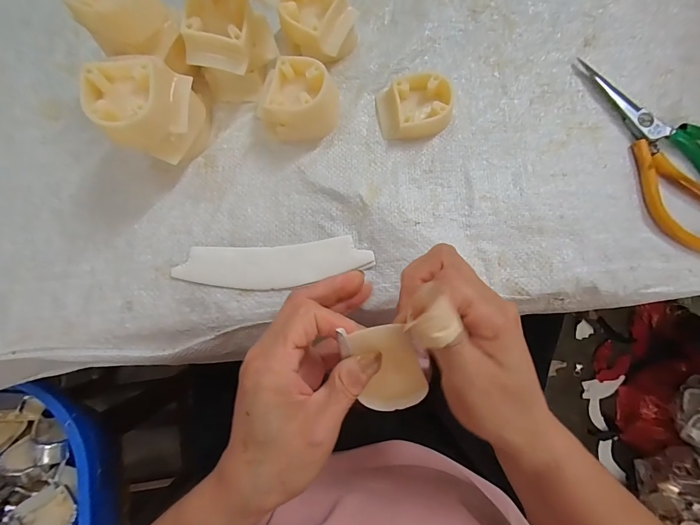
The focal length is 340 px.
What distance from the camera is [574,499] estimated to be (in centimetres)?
18.5

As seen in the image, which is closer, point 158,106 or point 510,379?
point 510,379

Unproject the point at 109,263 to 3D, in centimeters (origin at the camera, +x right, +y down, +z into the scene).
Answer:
(-19.5, 0.1, 27.3)

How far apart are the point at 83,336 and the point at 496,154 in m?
0.37

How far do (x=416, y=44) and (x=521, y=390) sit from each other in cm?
29.4

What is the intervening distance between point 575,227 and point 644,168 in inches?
2.95

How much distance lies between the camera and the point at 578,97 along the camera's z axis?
29.5 centimetres

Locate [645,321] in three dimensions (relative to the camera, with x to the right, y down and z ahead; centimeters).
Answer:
(82.7, 16.4, 93.9)

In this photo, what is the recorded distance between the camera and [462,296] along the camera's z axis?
0.17 m

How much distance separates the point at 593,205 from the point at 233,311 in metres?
0.31

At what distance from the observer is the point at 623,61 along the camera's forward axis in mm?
302

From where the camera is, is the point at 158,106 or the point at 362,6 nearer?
the point at 158,106

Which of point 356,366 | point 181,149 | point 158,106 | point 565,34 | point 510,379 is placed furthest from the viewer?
point 565,34

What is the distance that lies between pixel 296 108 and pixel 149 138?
105 millimetres

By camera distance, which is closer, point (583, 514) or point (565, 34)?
point (583, 514)

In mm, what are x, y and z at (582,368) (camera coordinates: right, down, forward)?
(646, 295, 933)

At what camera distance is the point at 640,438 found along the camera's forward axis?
866 mm

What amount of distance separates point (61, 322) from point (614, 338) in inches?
47.76

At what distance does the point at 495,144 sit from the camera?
289mm

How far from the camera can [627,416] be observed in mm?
903

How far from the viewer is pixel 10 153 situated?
0.29 meters

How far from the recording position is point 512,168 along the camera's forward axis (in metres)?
0.29

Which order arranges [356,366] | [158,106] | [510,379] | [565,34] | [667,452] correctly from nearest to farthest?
[510,379], [356,366], [158,106], [565,34], [667,452]
